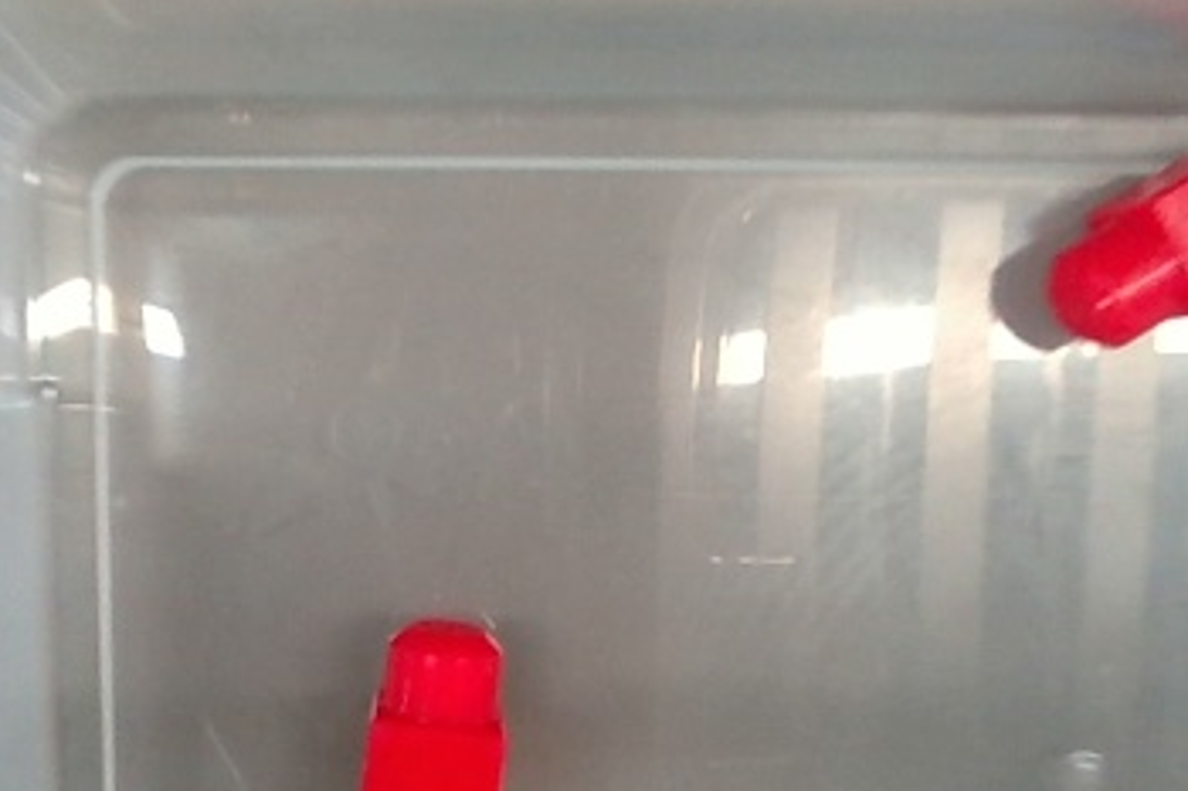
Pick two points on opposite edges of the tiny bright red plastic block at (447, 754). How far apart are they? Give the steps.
True size ≈ 3.1 cm
Endpoints: (367, 744), (506, 762)
Size in pixels = √((506 - 367)² + (762 - 744)²) = 140 px
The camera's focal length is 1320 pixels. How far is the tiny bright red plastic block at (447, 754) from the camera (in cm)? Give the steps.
Distance = focal length × true size / size in pixels = 1320 × 3.1 / 140 = 29.2 cm
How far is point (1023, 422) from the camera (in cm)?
32.6
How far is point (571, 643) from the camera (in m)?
0.331
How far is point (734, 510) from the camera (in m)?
0.328
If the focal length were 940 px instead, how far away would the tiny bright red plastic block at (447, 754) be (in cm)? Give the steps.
Distance = focal length × true size / size in pixels = 940 × 3.1 / 140 = 20.8 cm
